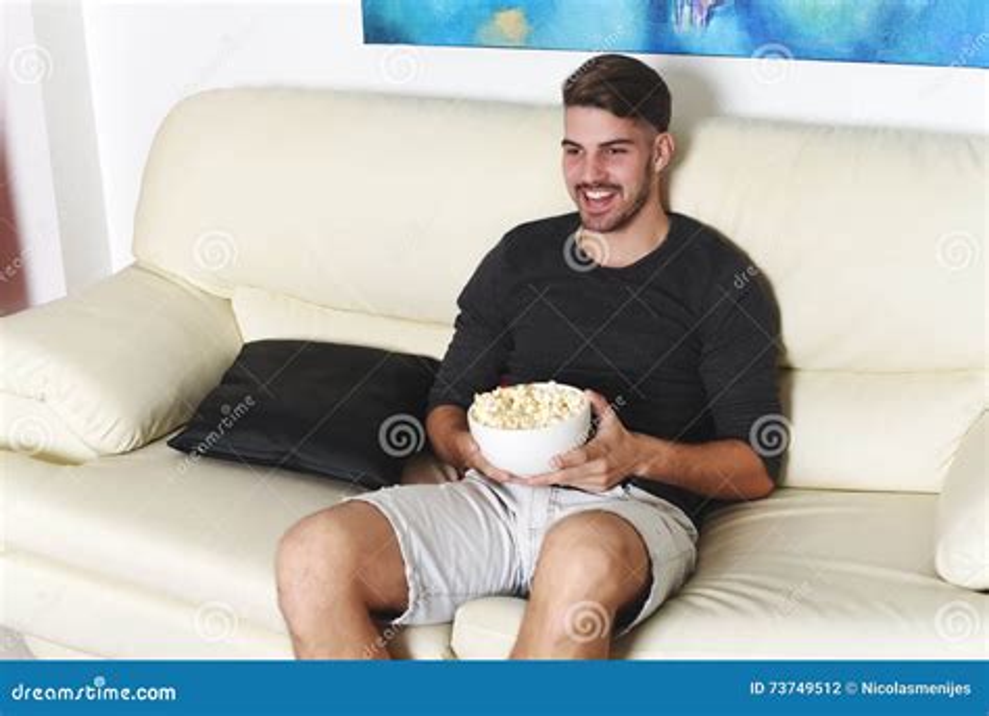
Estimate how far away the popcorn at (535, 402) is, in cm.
202.3
